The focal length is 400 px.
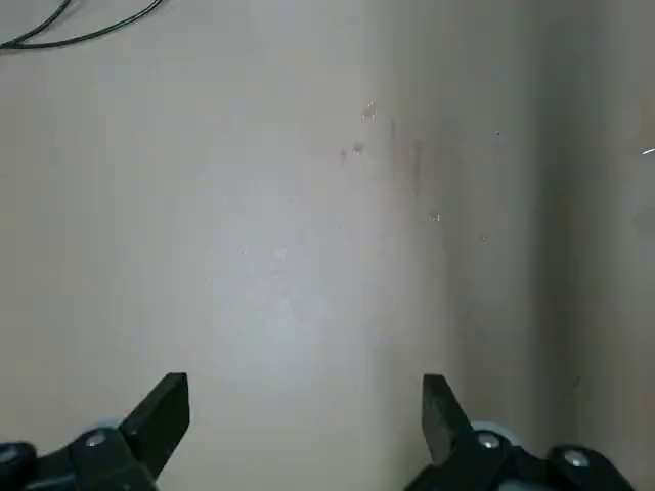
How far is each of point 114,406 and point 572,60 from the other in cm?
86.3

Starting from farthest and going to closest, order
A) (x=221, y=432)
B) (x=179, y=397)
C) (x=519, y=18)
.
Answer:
(x=221, y=432), (x=519, y=18), (x=179, y=397)

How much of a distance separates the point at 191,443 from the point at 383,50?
680 millimetres

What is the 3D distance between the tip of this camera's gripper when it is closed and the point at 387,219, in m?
0.437

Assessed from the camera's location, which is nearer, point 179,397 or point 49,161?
point 179,397

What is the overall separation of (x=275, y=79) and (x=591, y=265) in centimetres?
52.1

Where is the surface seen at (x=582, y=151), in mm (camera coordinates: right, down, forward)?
(348, -136, 540)

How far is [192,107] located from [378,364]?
468 millimetres

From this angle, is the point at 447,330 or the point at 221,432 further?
the point at 221,432

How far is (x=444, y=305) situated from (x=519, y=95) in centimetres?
30.9

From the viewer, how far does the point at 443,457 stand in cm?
11.2

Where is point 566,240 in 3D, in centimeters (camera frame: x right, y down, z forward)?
(34.0, -1.5, 56.5)

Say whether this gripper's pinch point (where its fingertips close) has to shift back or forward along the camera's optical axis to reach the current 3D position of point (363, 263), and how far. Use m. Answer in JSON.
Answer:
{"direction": "forward", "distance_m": 0.431}

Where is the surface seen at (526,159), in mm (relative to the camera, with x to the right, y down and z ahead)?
(273, -127, 545)

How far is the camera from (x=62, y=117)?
0.568 m

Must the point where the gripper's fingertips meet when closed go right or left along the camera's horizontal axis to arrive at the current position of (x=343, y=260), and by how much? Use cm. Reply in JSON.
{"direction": "right", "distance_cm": 2.9}

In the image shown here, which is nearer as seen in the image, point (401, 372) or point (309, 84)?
point (309, 84)

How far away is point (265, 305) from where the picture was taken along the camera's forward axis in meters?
0.608

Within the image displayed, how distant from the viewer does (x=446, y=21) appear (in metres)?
0.518

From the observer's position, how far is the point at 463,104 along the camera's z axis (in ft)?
1.759

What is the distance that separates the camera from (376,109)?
544 mm

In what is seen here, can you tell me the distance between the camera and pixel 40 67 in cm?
55.6

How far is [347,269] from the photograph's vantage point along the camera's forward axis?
0.590 m

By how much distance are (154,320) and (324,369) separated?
280 millimetres

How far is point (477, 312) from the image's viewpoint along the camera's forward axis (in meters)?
0.593

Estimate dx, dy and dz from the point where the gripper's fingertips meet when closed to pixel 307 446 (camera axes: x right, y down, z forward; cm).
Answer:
(-2.8, 27.3, 49.7)

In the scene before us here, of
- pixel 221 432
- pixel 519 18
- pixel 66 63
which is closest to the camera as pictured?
pixel 519 18
